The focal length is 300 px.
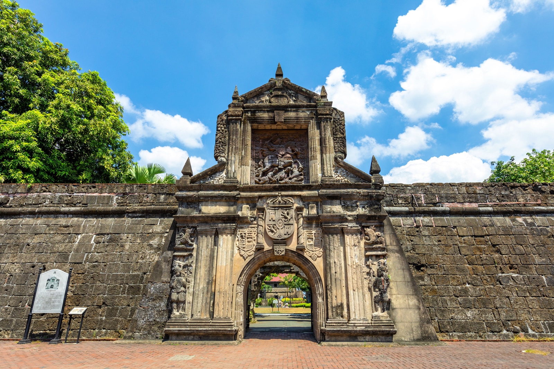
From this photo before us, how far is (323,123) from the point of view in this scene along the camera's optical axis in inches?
410

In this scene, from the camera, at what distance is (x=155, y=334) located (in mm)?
8539

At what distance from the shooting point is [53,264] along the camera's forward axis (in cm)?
1020

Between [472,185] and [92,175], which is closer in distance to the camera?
[472,185]

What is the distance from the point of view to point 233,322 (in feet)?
27.7

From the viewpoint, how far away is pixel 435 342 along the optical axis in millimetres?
8219

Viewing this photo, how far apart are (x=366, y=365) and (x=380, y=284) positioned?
9.68 ft

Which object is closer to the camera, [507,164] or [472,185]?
[472,185]

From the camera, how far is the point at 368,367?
5.79 metres

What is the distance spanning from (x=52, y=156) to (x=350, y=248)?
1445cm

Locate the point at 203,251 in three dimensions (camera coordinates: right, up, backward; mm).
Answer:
(-2183, -1987, -9047)

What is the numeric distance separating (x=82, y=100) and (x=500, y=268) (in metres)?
19.5

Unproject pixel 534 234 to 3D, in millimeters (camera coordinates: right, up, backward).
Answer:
(8984, -1732, -10578)

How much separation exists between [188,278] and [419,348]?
652cm

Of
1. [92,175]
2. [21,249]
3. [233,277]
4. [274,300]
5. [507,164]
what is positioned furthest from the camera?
[274,300]

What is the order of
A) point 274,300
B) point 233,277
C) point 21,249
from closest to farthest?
point 233,277 → point 21,249 → point 274,300

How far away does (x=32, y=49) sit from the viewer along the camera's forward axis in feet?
51.5

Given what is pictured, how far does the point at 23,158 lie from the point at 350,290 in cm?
1450

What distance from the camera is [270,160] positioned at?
10.6 metres

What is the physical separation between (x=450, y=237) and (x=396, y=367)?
6167 mm

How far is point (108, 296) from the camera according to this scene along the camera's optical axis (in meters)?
9.42

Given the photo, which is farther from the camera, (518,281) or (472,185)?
(472,185)

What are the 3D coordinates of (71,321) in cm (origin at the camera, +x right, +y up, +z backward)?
(-610, -406, -900)
